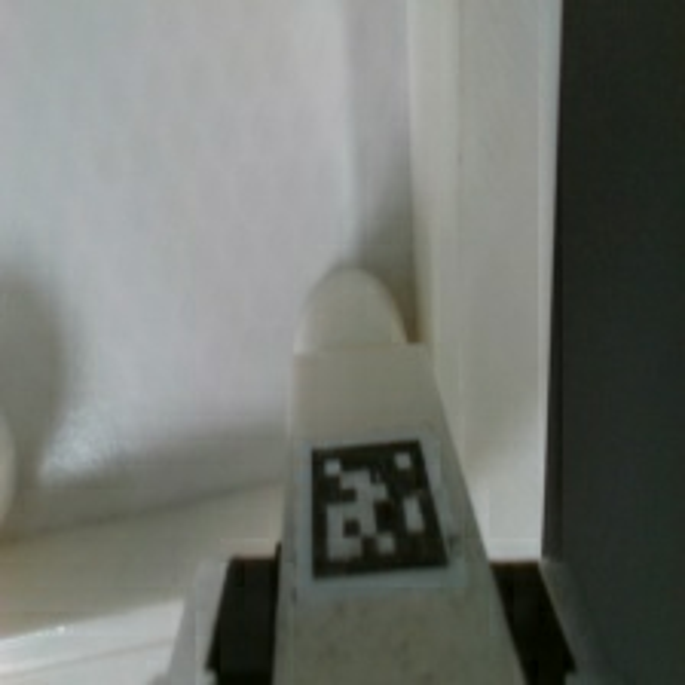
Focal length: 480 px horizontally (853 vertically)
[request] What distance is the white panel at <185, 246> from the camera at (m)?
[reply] roughly 0.132 metres
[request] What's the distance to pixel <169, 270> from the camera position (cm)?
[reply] roughly 13.3 centimetres
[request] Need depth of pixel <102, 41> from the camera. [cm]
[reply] roughly 11.9 centimetres
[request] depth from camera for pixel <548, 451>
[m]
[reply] roughly 0.152 metres
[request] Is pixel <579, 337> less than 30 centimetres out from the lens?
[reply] yes
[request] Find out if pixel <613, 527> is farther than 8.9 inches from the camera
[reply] no
